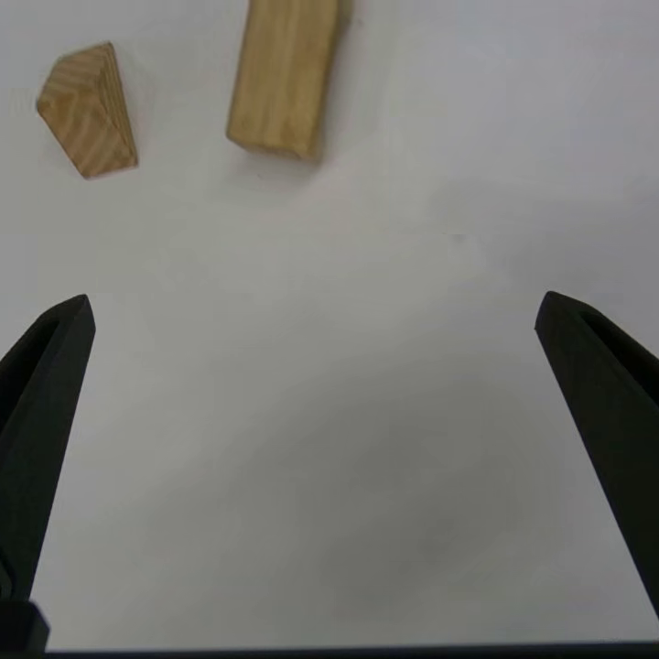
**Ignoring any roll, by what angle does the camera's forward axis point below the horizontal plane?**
~79 deg

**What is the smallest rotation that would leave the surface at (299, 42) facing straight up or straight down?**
~2 deg

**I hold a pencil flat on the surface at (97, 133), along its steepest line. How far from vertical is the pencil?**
~45 deg

